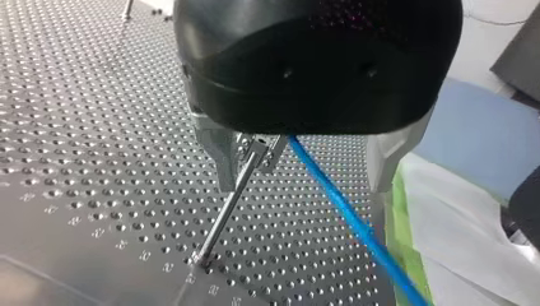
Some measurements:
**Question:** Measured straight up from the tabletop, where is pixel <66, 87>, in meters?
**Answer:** Its height is 0.000 m.

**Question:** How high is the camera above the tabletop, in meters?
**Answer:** The camera is at 0.236 m.

